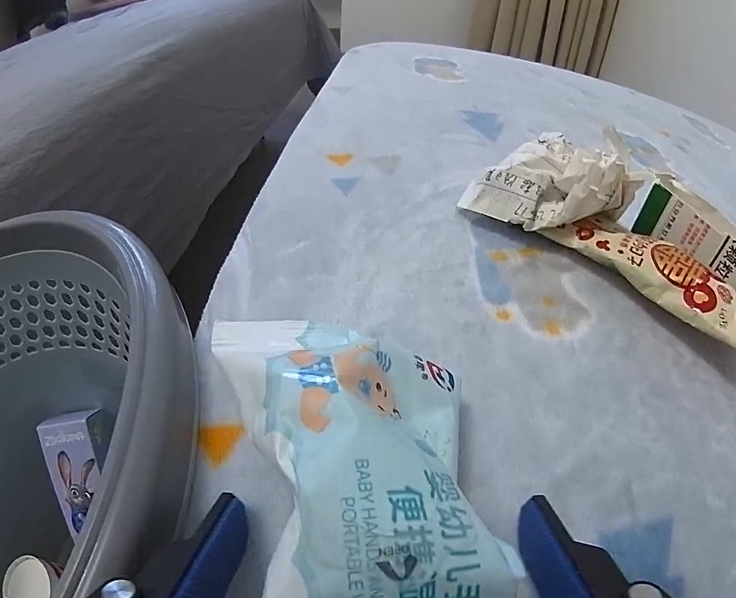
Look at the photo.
> Estimate the camera's range to the spot at x=564, y=367. Answer in a sentence.
The depth is 15.6 centimetres.
> Estimate the camera's range to the spot at x=112, y=90. Answer in a sentence.
The depth is 41.1 centimetres.
> Estimate the camera's range to the spot at x=288, y=297. Answer in a sentence.
The depth is 17.3 centimetres.
